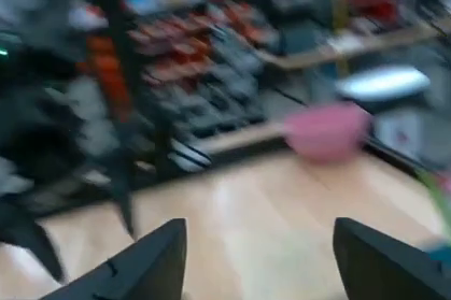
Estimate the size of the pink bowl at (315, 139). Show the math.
Actual size ≈ 13.5 cm
Edges: (287, 139), (366, 128)
Size in the image = sqrt((366 - 287)^2 + (139 - 128)^2) = 80 px
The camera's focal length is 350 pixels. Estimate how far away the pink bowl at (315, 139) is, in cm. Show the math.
Distance = focal length * actual size / size in the image = 350 * 13.5 / 80 = 59.1 cm
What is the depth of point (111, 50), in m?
0.579
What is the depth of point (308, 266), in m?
0.405
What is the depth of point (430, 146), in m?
2.403
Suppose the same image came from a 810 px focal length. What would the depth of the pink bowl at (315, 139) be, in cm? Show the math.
Distance = focal length * actual size / size in the image = 810 * 13.5 / 80 = 136.7 cm
